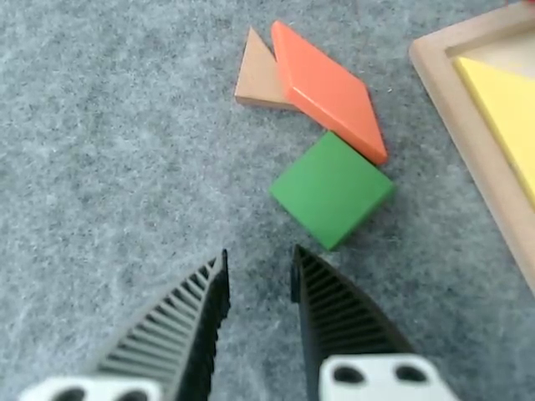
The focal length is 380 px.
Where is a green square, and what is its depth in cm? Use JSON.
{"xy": [333, 190], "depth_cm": 13.8}
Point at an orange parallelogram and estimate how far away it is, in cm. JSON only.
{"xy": [328, 91], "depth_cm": 14.9}
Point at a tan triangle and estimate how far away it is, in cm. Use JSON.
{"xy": [255, 77], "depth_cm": 15.9}
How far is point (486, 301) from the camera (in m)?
0.136
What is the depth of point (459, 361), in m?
0.134
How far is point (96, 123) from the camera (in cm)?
17.2
